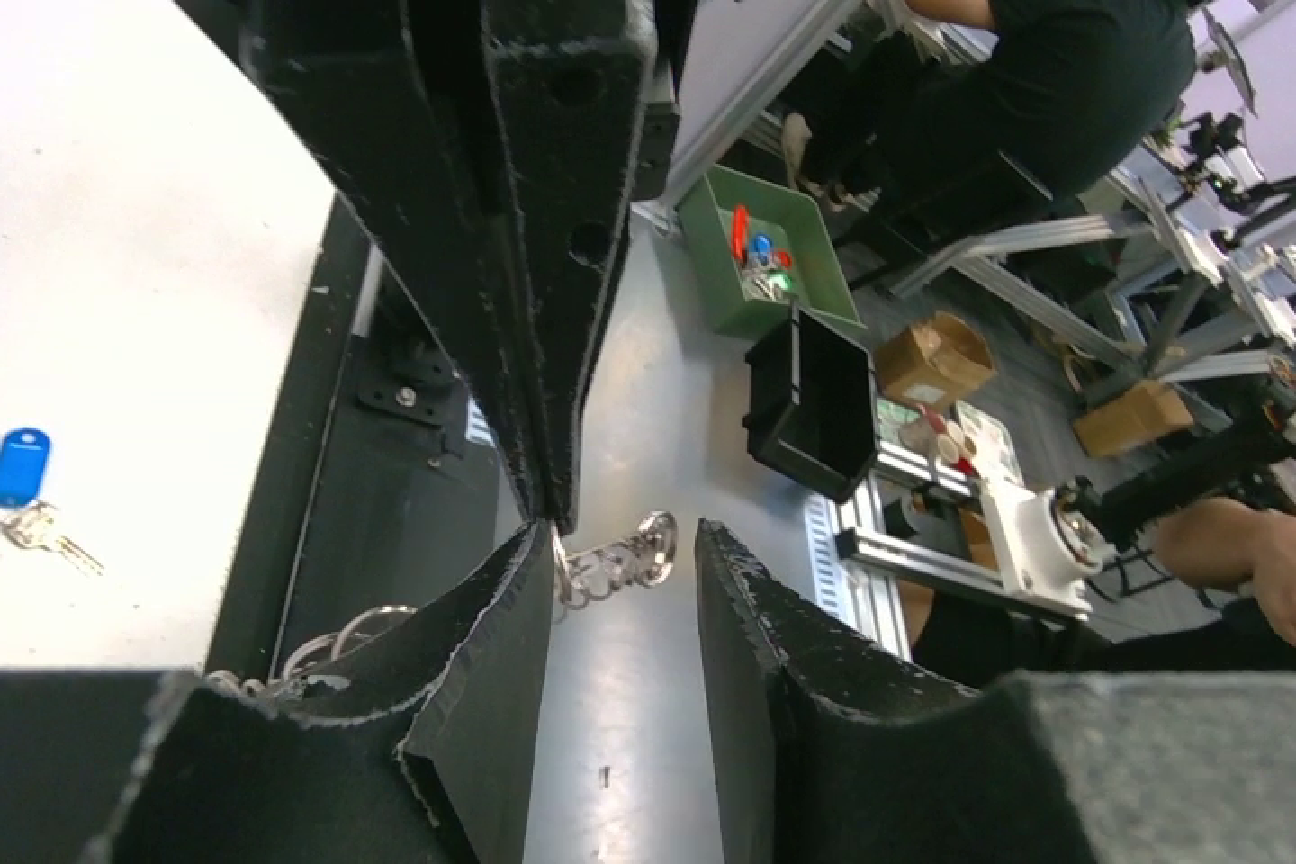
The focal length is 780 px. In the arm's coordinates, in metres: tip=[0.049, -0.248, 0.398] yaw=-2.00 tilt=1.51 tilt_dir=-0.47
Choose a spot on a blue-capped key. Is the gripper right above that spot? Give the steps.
Blue-capped key: at (24, 445)
Where the gripper would land: (231, 826)
Error right in the picture ≈ -0.163 m
Error up in the picture ≈ 0.175 m
Picture right, in the arm's axes = (cos(yaw), sin(yaw)) = (cos(-2.00), sin(-2.00)) = (-0.416, -0.909)
Picture up, in the arm's axes = (-sin(yaw), cos(yaw)) = (0.909, -0.416)
Move = error right * picture right + error up * picture up = -0.163 * (-0.416, -0.909) + 0.175 * (0.909, -0.416) = (0.227, 0.075) m
New position = tip + move = (0.049, -0.248) + (0.227, 0.075) = (0.276, -0.173) m
Length of the move = sqrt(0.227^2 + 0.075^2) = 0.239 m
Lined up (within 0.02 m)? 0.239 >= 0.02, so no
